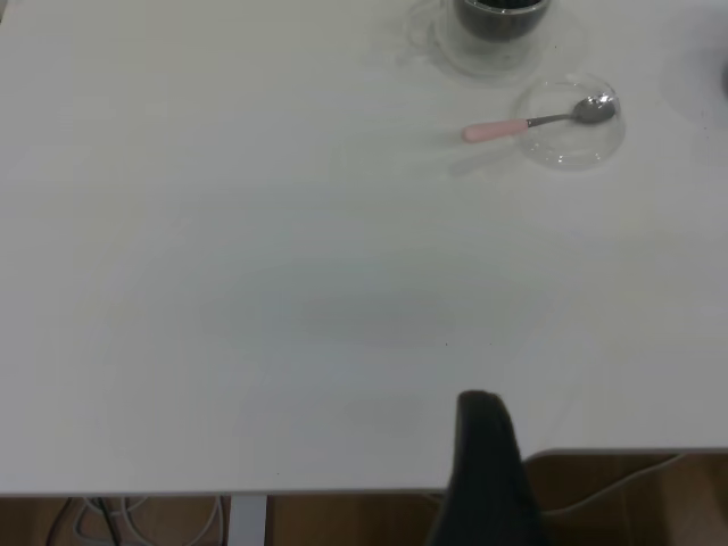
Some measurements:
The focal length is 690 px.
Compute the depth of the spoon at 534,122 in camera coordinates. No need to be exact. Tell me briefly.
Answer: 57 cm.
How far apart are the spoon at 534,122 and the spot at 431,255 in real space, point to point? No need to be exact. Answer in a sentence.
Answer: It comes to 15 cm.
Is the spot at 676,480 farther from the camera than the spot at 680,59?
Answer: yep
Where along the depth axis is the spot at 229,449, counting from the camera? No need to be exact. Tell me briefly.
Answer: About 46 cm from the camera.
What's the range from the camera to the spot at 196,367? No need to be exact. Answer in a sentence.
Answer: Its depth is about 48 cm.
